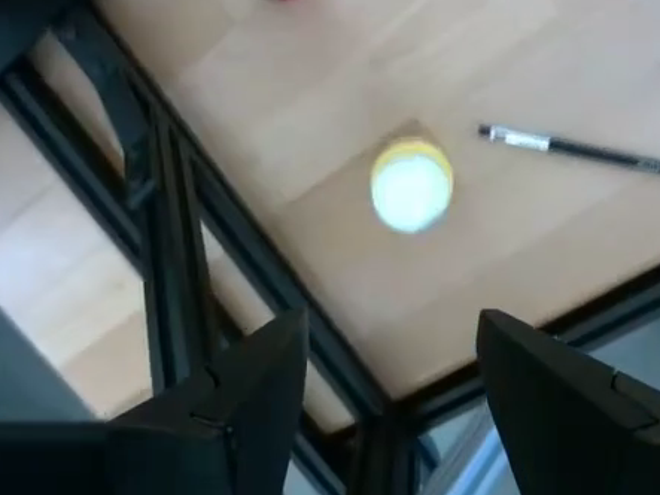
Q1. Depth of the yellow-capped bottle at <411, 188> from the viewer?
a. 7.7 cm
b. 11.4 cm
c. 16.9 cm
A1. c.

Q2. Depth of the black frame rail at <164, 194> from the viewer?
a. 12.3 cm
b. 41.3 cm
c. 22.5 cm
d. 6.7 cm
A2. c.

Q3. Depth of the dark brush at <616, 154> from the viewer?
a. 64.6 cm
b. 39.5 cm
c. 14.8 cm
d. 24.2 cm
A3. d.

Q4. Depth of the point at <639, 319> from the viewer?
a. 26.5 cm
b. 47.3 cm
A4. a.

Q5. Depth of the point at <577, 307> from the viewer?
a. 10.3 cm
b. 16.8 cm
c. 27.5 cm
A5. c.

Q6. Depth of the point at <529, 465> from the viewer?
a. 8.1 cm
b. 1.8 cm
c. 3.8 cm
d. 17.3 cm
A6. a.

